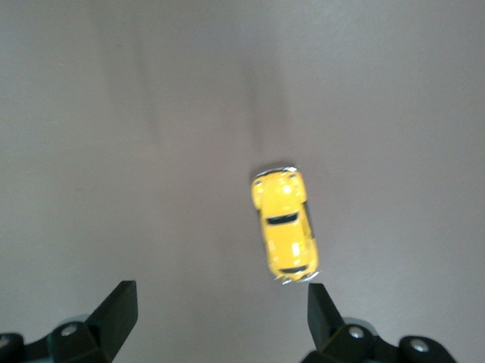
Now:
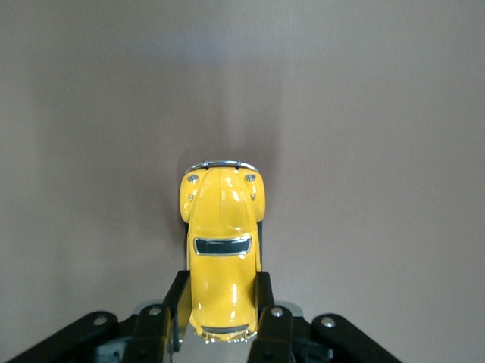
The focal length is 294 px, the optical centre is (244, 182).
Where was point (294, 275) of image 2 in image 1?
[335, 246]
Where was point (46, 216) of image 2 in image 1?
[184, 224]
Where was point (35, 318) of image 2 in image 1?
[186, 281]
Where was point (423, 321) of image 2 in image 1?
[440, 271]
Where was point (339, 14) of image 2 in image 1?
[336, 78]
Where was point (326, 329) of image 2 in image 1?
on the gripper
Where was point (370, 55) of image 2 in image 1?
[362, 98]
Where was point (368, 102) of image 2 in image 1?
[366, 128]
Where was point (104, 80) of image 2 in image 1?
[204, 146]
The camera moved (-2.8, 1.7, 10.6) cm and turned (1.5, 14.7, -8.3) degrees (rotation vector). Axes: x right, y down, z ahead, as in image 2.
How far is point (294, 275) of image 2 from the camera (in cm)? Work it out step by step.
Match in image 1: (335, 246)
Lens distortion: small
Without the rotation = (335, 246) rotated by (-1.5, -14.7, 8.3) degrees = (247, 258)
Parallax in x = 247 - 294 = -47 px
Pixels from centre = 247 - 244 = 3 px
Depth = (focal length * move right - pixels from centre * move ahead) / parallax = (294 * (-2.8) - 3 * 10.6) / (-47) = (-823.2 - 31.8) / (-47) = -855 / (-47) = 18.2 cm
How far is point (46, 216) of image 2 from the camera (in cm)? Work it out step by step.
Match in image 1: (184, 224)
Lens distortion: small
Without the rotation = (184, 224) rotated by (-1.5, -14.7, 8.3) degrees = (92, 220)
Parallax in x = 92 - 46 = 46 px
Pixels from centre = 92 - 244 = -152 px
Depth = (focal length * move right - pixels from centre * move ahead) / parallax = (294 * (-2.8) - (-152) * 10.6) / 46 = (-823.2 - (-1611.2)) / 46 = 788 / 46 = 17.1 cm
